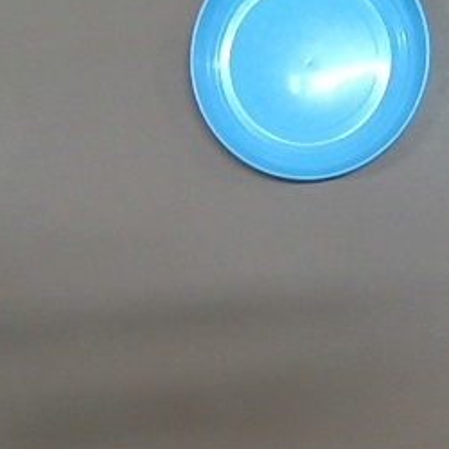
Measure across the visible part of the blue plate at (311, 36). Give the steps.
True size ~ 19.5 cm
Opposite edges: (206, 3), (416, 109)
Apparent size = sqrt((416 - 206)**2 + (109 - 3)**2) = 235 px
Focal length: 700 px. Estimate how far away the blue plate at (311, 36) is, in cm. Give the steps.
Distance = focal length * true size / apparent size = 700 * 19.5 / 235 = 58.1 cm
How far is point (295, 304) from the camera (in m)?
0.634
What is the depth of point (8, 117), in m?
0.639
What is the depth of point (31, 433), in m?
0.695
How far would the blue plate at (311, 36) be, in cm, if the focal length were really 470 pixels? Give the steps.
Distance = focal length * true size / apparent size = 470 * 19.5 / 235 = 39.0 cm
